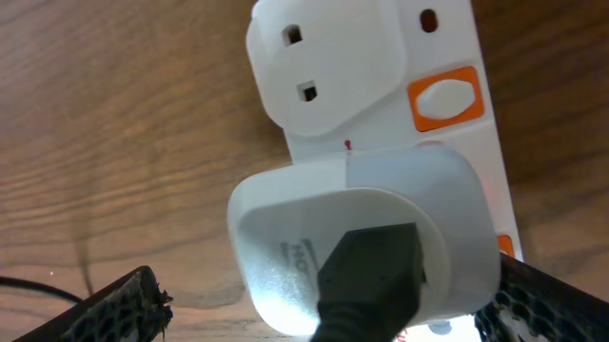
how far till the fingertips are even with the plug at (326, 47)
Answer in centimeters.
3.1 cm in the pointing direction.
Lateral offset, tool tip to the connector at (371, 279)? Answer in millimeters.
Close to 11 mm right.
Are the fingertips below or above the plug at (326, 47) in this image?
In the image, the fingertips are below the plug at (326, 47).
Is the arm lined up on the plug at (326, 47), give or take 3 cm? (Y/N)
N
